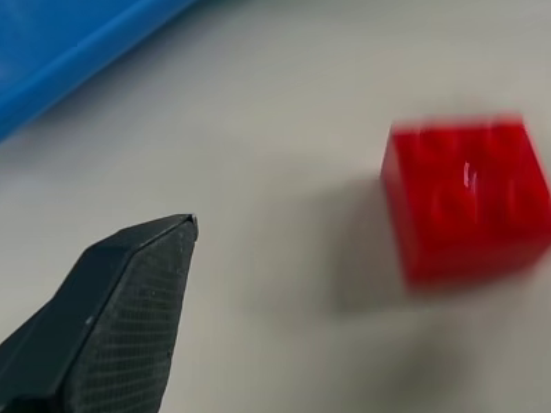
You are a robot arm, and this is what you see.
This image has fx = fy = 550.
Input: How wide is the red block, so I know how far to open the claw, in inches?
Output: 1.4
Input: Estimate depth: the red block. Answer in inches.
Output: 4.6
